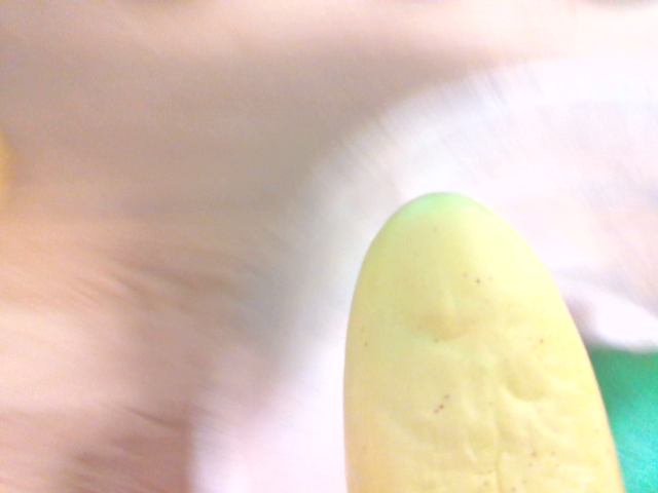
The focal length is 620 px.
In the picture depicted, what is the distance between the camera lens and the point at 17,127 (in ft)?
1.18

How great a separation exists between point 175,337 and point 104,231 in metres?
0.07

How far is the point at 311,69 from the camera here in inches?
14.79

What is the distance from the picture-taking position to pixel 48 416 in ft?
1.08

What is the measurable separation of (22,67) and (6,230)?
0.314 ft

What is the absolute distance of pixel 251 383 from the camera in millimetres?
336

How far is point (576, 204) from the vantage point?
0.37 m

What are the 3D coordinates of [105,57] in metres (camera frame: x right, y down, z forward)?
(-0.132, -0.108, 0.369)

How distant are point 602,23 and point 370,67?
14.7cm

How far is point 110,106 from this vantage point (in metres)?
0.36

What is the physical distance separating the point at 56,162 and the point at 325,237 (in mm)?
159

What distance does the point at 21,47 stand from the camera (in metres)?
0.37

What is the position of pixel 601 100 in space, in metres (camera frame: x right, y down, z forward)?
(0.164, -0.085, 0.380)

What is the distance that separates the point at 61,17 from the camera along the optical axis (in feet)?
1.22

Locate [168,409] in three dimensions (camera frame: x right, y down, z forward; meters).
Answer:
(-0.085, 0.089, 0.329)

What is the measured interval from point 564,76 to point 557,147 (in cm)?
4.5

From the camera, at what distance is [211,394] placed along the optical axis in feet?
1.09

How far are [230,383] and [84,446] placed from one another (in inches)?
3.13
